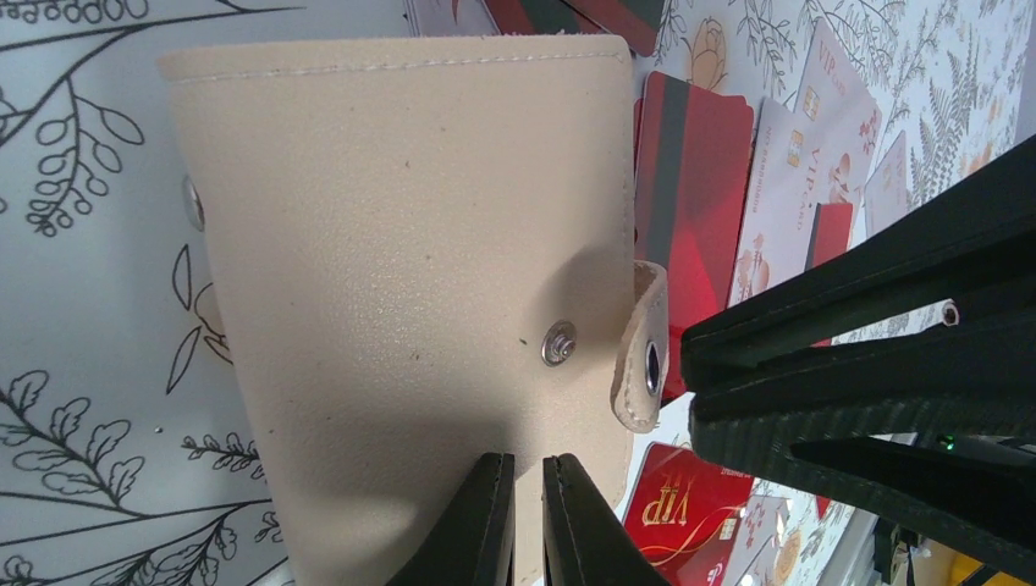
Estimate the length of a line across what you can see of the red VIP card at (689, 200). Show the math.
Actual span ≈ 7.3 cm
Endpoints: (675, 355), (700, 88)
Apparent span = √((700 - 675)² + (355 - 88)²) = 268 px
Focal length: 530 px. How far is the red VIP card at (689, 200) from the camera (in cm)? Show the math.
Depth = focal length · actual span / apparent span = 530 · 7.3 / 268 = 14.4 cm
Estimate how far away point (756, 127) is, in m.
0.162
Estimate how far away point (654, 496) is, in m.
0.160
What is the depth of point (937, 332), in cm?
7.4
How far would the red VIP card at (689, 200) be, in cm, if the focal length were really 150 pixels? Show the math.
Depth = focal length · actual span / apparent span = 150 · 7.3 / 268 = 4.1 cm
